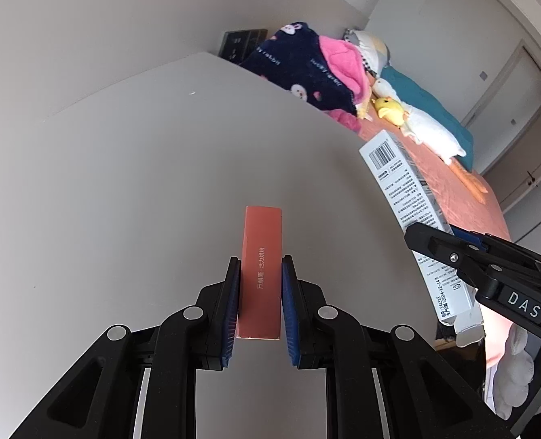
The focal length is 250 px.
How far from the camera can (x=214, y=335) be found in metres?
0.07

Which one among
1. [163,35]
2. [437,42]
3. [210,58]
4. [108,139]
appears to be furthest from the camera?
[437,42]

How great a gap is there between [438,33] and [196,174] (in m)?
2.94

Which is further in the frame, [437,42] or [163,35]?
[437,42]

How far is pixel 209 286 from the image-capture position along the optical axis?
0.10 metres

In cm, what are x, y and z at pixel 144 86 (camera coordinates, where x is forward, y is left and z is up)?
(25.7, 16.1, 17.0)

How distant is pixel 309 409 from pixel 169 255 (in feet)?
0.50

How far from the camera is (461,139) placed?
1370 millimetres

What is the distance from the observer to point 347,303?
0.651 feet

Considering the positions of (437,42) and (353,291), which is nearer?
(353,291)

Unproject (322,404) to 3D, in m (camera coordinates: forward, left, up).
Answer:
(0.143, -0.040, -0.137)

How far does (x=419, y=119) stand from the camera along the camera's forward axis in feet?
4.06

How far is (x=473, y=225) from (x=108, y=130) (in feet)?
5.05

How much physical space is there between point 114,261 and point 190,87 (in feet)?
0.82

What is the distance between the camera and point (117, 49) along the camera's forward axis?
20.4cm

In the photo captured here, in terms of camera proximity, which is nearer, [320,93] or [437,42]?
[320,93]

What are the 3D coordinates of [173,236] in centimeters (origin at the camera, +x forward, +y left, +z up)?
(17.5, 7.2, -1.3)

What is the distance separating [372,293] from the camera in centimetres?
21.4

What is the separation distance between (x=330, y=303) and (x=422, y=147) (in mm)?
1484

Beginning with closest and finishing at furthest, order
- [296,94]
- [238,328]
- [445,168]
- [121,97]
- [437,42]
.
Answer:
[238,328] → [121,97] → [296,94] → [445,168] → [437,42]

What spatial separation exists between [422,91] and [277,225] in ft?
6.70

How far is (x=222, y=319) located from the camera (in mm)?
78

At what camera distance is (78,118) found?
0.19 meters
